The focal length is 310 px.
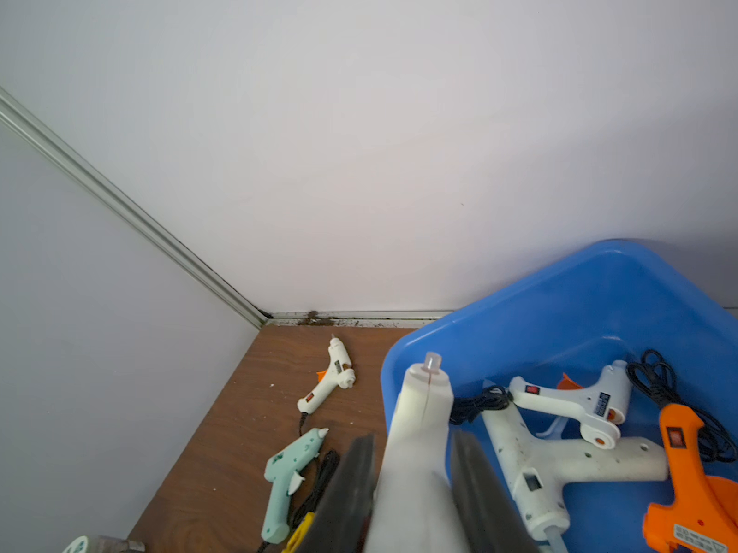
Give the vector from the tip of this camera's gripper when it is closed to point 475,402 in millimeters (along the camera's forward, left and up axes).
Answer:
(259, -117, -87)

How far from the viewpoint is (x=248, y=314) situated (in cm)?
84.4

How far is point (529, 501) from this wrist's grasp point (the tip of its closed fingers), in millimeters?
263

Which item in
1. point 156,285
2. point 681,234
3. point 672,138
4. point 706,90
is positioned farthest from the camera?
point 156,285

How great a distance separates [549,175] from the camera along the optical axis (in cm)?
27.7

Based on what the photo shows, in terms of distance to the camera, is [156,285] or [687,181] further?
[156,285]

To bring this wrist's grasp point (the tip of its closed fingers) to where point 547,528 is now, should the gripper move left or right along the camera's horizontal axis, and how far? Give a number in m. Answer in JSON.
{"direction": "right", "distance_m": 0.145}

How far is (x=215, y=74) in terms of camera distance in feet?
1.16

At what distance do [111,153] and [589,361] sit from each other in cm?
77.5

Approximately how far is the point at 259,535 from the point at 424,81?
59.2 centimetres

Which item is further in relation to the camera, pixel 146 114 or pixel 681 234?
pixel 146 114

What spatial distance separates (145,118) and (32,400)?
1.575 feet

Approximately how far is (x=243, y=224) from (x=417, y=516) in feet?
1.84

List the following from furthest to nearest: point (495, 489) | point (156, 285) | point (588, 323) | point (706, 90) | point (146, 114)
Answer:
1. point (156, 285)
2. point (146, 114)
3. point (588, 323)
4. point (706, 90)
5. point (495, 489)

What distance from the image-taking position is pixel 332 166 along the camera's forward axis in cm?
38.0

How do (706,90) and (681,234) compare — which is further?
(681,234)

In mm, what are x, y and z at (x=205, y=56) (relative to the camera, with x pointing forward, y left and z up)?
(344, 169, 215)

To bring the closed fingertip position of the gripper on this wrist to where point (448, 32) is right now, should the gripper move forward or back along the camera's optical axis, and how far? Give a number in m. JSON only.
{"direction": "forward", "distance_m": 0.139}

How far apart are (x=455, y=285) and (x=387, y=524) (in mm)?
404

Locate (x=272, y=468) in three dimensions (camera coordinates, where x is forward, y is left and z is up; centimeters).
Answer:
(50.2, 14.7, -28.2)

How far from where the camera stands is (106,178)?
0.62 meters

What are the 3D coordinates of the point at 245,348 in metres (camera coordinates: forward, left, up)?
(0.863, 0.324, -0.179)

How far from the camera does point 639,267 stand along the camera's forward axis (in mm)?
277

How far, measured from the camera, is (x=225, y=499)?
0.55 m

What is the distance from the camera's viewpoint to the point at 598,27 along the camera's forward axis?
0.19 m

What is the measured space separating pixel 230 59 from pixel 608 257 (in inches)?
17.01

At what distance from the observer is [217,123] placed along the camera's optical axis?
16.07 inches
